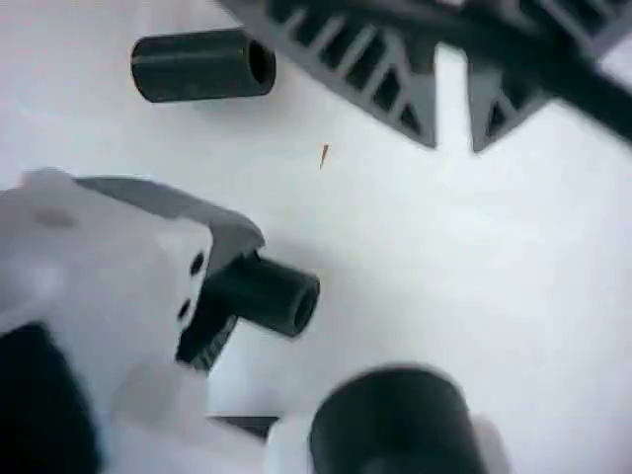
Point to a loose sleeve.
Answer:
(202, 64)

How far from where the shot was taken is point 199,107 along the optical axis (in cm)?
28.0
